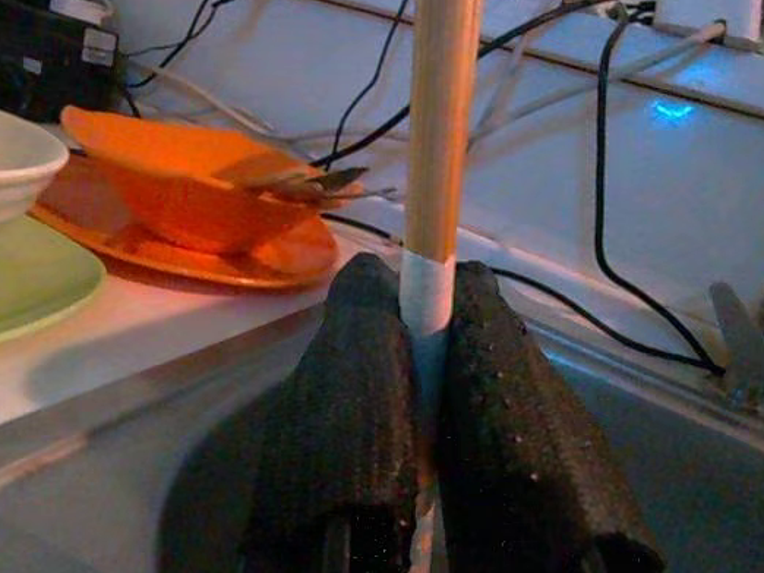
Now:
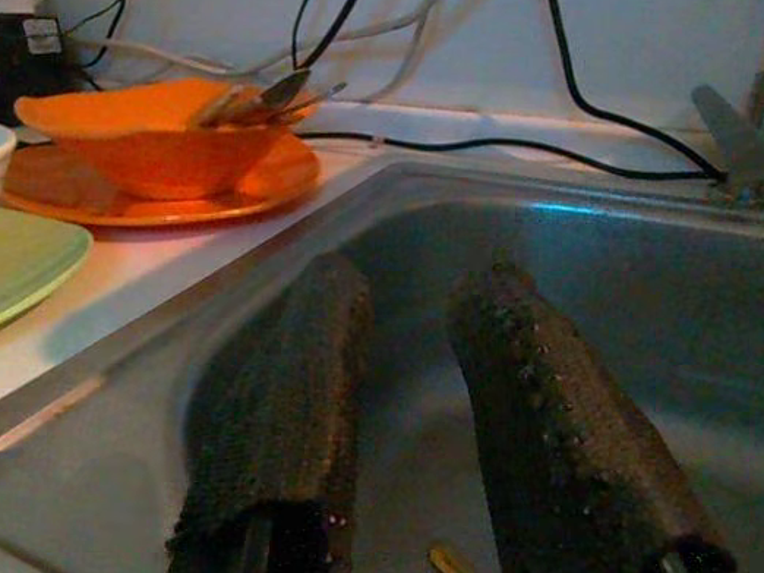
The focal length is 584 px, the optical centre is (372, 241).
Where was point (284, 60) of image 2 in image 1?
[326, 139]
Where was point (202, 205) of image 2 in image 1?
[215, 262]
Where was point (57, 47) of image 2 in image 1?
[109, 61]
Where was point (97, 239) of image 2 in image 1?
[108, 273]
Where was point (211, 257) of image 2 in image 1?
[217, 323]
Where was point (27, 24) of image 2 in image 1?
[88, 32]
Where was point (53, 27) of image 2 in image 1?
[112, 42]
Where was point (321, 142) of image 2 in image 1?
[339, 227]
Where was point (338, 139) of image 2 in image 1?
[356, 228]
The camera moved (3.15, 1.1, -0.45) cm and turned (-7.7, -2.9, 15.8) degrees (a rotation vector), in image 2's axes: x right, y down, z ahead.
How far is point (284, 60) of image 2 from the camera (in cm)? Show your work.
In image 1: (326, 139)
Lens distortion: small
With the camera's turn undone = (326, 139) rotated by (7.7, 2.9, -15.8) degrees = (317, 70)
Parallax in x = 317 - 284 = 33 px
Pixels from centre = 317 - 372 = -55 px
Depth = (focal length * move right - pixels from centre * move ahead) / parallax = (584 * 3.15 - (-55) * (-0.45)) / 33 = (1839.6 - 24.75) / 33 = 1814.85 / 33 = 55.0 cm
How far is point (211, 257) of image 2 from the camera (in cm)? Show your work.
In image 1: (217, 323)
Lens distortion: small
With the camera's turn undone = (217, 323) rotated by (7.7, 2.9, -15.8) degrees = (267, 278)
Parallax in x = 267 - 211 = 56 px
Pixels from centre = 267 - 372 = -105 px
Depth = (focal length * move right - pixels from centre * move ahead) / parallax = (584 * 3.15 - (-105) * (-0.45)) / 56 = (1839.6 - 47.25) / 56 = 1792.35 / 56 = 32.0 cm
